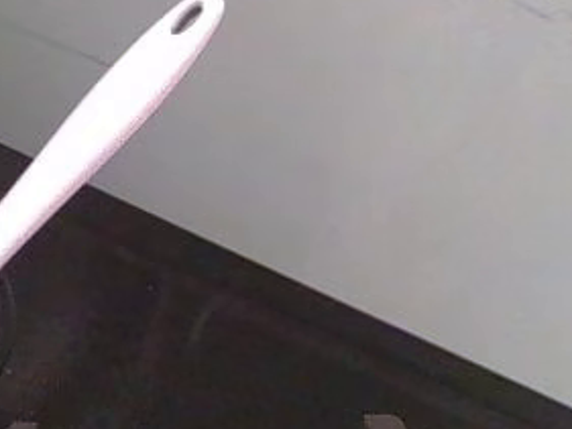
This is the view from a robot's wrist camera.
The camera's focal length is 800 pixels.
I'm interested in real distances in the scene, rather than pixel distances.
The distance separating the point at (269, 312) and the point at (62, 362) is roughly 0.12 m.
In this photo, of the point at (269, 312) and the point at (62, 362), the one closer to the camera is the point at (62, 362).
The depth at the point at (316, 318) is 0.42 m.
